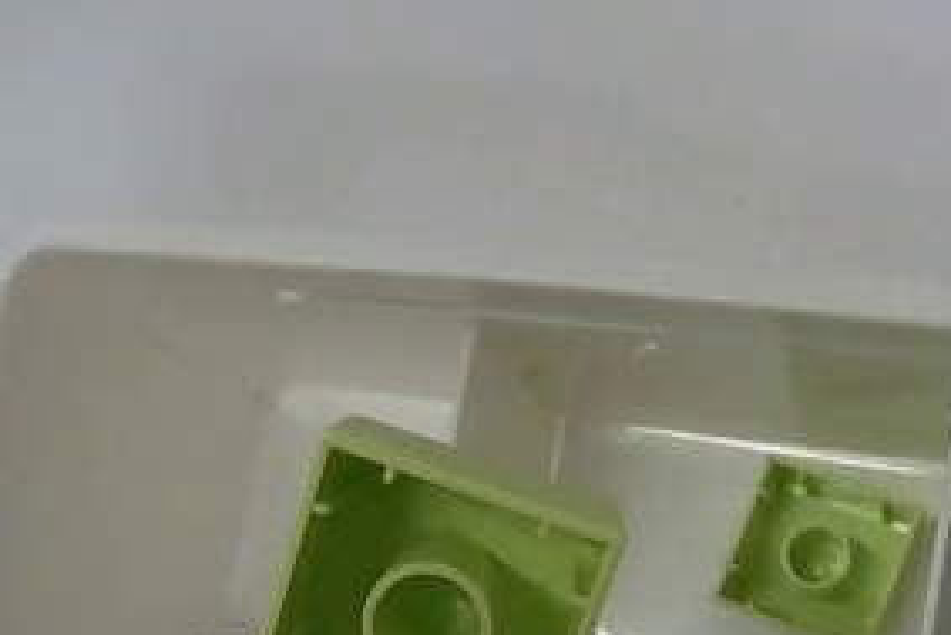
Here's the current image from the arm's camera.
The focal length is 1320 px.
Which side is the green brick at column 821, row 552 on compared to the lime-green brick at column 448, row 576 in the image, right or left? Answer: Right
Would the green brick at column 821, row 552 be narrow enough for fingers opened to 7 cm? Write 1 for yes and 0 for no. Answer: 1
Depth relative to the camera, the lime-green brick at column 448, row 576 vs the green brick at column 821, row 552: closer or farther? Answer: Closer
